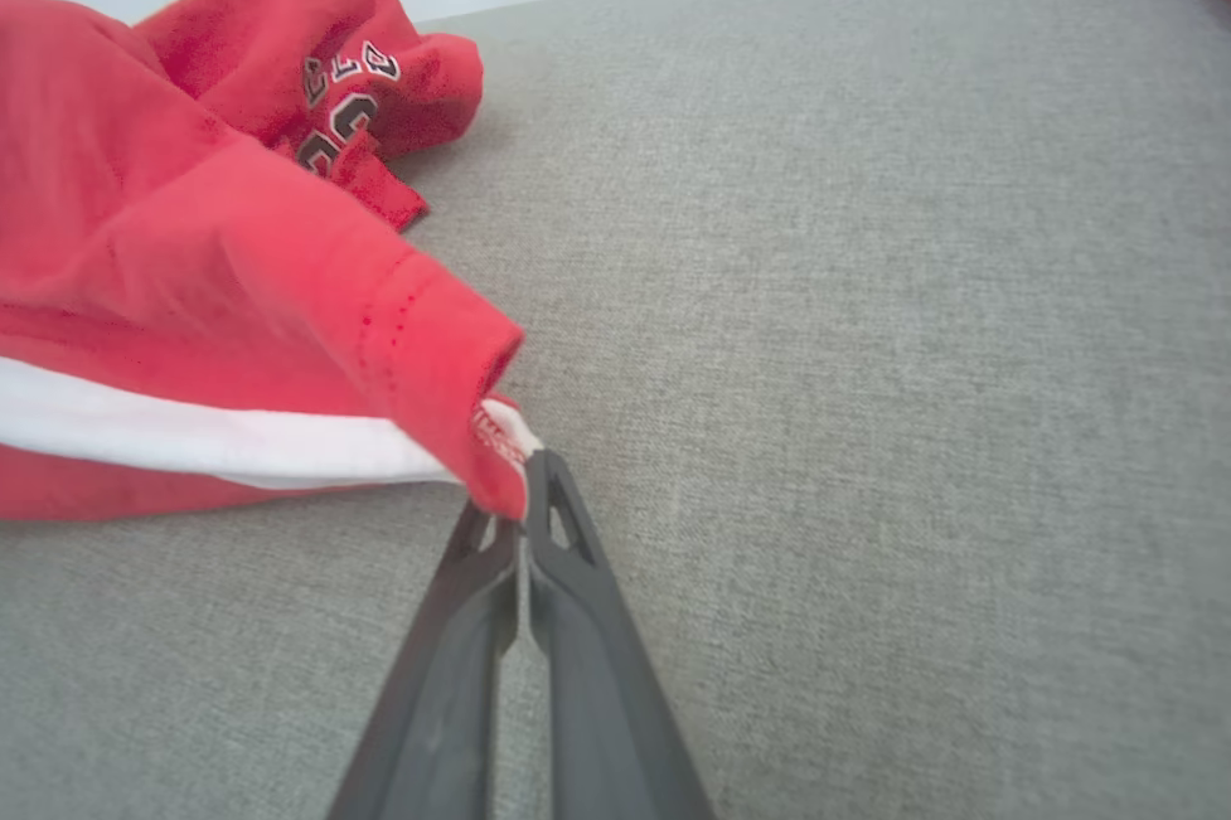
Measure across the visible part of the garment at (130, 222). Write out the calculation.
Real span ≈ 12.6 cm
Endpoints: (130, 28), (132, 513)
Span in the image = √((132 − 130)² + (513 − 28)²) = 485 px
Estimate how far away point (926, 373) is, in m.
0.13
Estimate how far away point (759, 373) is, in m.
0.14
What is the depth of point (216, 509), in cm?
16.7
